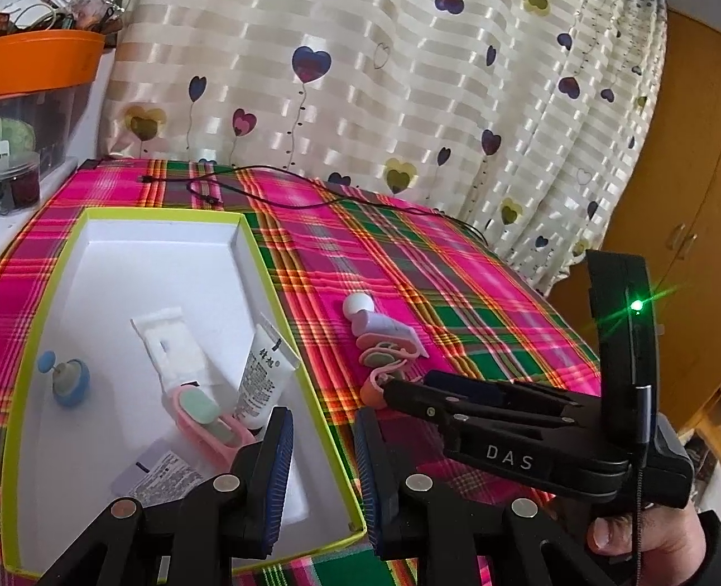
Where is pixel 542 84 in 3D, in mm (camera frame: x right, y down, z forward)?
(447, -511, 636)

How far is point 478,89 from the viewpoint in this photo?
628 mm

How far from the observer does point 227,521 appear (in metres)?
0.063

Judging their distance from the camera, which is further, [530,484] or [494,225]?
[494,225]

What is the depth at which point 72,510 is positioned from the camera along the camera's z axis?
0.290ft

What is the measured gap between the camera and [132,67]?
332 millimetres

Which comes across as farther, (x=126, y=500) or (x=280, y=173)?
(x=280, y=173)

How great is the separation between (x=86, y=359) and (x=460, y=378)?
0.240 metres

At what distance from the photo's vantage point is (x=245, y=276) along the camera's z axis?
269 mm

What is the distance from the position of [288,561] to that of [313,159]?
0.605 m

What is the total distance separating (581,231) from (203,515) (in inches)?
47.18

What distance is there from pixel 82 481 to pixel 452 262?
0.507 metres

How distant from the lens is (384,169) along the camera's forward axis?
68.4 cm

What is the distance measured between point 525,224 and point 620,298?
944 mm

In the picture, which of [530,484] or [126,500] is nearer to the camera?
[126,500]

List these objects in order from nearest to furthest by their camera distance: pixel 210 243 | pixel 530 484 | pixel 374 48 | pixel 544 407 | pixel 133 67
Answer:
1. pixel 530 484
2. pixel 544 407
3. pixel 210 243
4. pixel 133 67
5. pixel 374 48

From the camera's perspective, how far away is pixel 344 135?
587 mm

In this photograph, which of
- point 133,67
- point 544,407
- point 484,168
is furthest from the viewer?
point 484,168

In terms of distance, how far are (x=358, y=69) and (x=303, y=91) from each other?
0.337ft

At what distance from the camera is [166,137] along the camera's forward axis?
0.451 metres

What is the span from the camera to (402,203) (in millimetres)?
689

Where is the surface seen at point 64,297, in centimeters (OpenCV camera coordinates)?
(-20.3, -0.3, 17.4)

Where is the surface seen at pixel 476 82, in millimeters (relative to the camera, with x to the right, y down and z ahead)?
(257, -457, 613)
